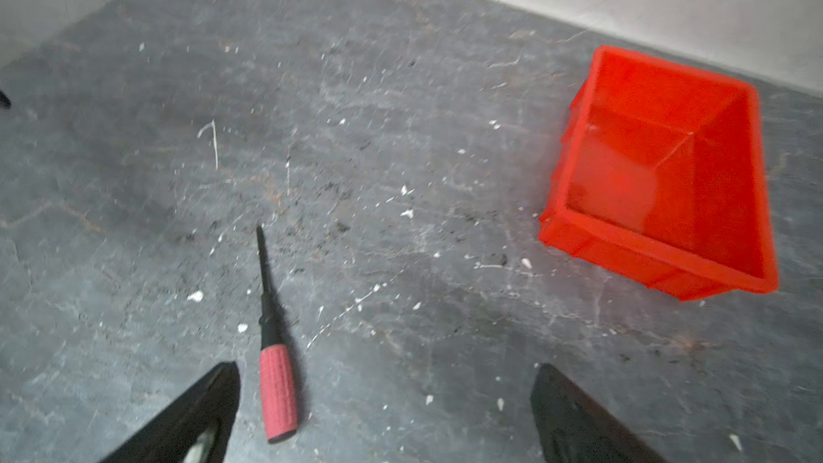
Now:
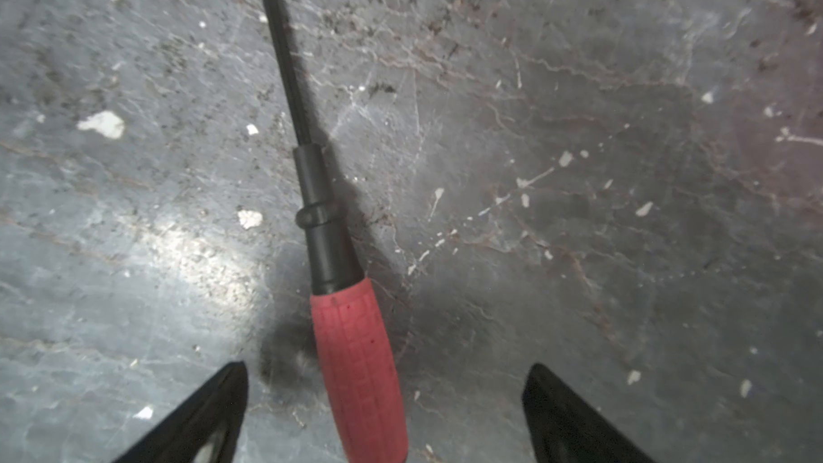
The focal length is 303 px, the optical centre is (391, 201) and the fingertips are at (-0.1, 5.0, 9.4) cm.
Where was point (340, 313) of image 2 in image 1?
[269, 356]
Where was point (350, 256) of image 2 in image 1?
[278, 336]
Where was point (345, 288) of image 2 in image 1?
[272, 345]
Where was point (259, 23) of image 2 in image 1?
[256, 254]
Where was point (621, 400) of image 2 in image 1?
[424, 415]
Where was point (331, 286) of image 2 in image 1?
[267, 345]
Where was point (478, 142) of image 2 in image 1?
[337, 285]
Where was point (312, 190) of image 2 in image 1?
[265, 309]
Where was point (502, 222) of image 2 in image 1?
[350, 318]
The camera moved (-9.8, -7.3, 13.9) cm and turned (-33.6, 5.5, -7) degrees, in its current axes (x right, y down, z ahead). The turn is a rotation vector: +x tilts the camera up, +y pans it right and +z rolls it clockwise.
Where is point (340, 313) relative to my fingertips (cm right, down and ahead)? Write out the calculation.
Same point in image 1: (269, 356)
Lens distortion: small, but non-square pixels can throw off triangulation
Depth by eye ≈ 8.8 cm
Right of the camera ≈ -1.5 cm
Down from the camera ≈ 3.1 cm
From the fingertips = (right, down, depth) − fingertips = (-1.5, 3.1, 8.8) − (-0.1, 5.0, 9.4) = (-1.4, -1.9, -0.6) cm
Would closing now pinch that exact spot? no
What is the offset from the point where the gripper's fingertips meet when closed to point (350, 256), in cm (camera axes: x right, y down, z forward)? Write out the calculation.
Same point in image 1: (278, 336)
Lens distortion: small, but non-square pixels can throw off triangulation
Depth by eye ≈ 9.3 cm
Right of the camera = (x − centre x) × depth ÷ focal length = (350 − 391) × 9.3 ÷ 303 = -1.3 cm
Down from the camera = (y − centre y) × depth ÷ focal length = (256 − 201) × 9.3 ÷ 303 = 1.7 cm
From the fingertips = (right, down, depth) − fingertips = (-1.3, 1.7, 9.3) − (-0.1, 5.0, 9.4) = (-1.2, -3.3, -0.1) cm
Would closing now pinch that exact spot? no
